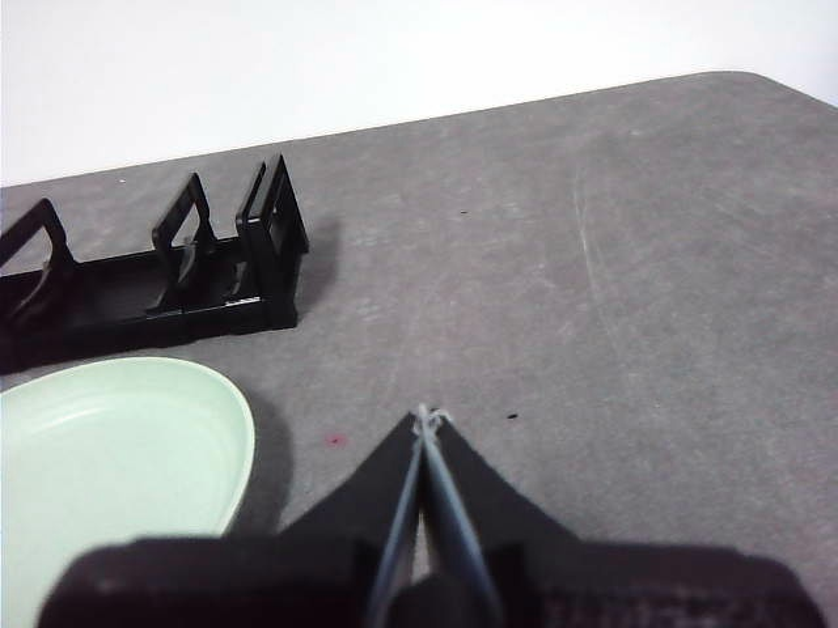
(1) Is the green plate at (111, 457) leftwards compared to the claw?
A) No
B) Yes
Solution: B
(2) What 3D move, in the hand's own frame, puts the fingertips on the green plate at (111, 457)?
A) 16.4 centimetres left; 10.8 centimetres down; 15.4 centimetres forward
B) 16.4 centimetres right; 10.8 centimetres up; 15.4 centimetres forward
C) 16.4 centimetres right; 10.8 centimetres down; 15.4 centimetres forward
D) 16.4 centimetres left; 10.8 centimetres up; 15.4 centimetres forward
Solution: A
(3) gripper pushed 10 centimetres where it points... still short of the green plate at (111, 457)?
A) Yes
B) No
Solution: A
